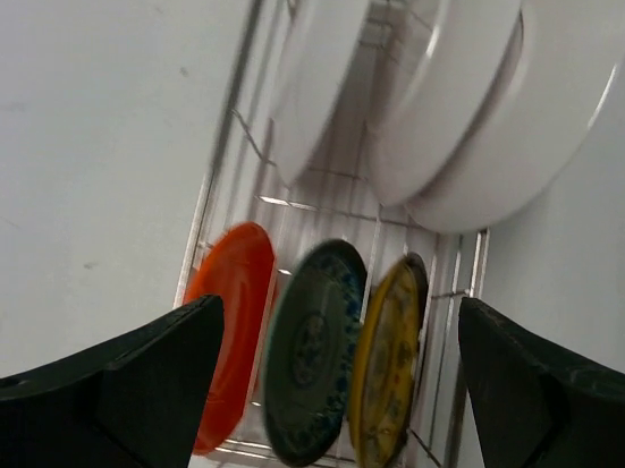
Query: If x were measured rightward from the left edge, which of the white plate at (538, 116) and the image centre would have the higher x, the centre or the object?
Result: The object
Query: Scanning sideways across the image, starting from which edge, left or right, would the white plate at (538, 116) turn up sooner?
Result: Right
